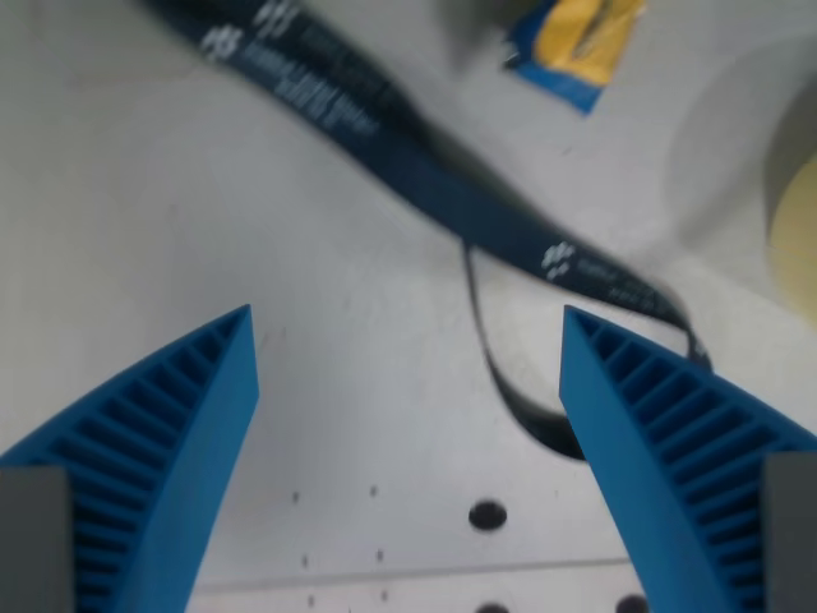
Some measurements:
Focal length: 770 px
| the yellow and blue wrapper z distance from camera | 9.9 inches |
